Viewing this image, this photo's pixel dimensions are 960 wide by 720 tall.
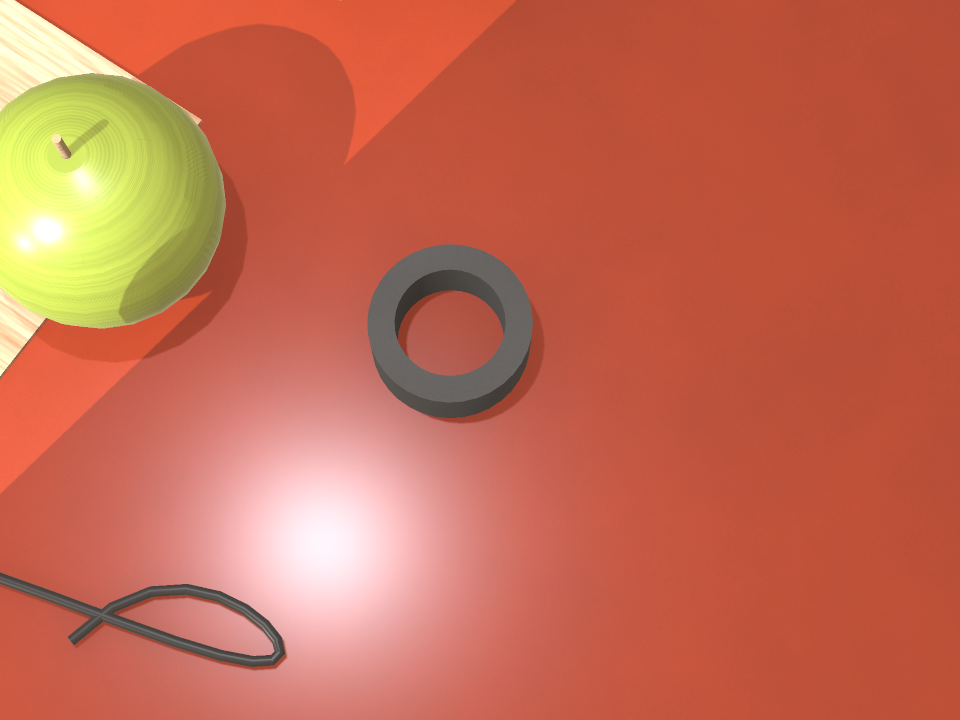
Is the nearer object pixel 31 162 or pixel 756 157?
pixel 31 162

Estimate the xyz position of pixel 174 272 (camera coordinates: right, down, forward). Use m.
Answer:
(-0.084, -0.024, 0.408)

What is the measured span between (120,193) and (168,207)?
0.044ft

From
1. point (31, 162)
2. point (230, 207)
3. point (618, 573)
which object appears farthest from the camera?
point (230, 207)

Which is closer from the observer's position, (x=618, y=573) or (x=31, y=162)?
(x=31, y=162)

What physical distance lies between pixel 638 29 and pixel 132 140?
6.73 inches

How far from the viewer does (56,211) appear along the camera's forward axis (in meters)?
0.39

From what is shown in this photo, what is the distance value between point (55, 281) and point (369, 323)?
0.09m

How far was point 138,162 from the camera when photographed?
0.40m

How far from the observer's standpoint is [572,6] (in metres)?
0.48

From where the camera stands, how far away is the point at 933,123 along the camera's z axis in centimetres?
46.9

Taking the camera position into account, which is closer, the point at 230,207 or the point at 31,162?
the point at 31,162

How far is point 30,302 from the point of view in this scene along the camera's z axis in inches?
16.07

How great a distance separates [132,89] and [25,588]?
14.4cm

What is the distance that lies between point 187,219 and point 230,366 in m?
0.06

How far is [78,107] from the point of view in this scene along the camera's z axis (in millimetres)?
397

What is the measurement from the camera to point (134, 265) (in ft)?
1.31

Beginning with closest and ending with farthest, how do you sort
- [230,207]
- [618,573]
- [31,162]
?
[31,162], [618,573], [230,207]

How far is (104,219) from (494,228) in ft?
0.40

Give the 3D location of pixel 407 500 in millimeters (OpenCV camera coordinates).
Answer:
(-21, 41, 435)

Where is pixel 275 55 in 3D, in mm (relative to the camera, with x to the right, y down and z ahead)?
(-65, -97, 474)

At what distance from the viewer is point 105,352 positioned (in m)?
0.45

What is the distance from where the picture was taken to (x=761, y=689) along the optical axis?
42.1cm
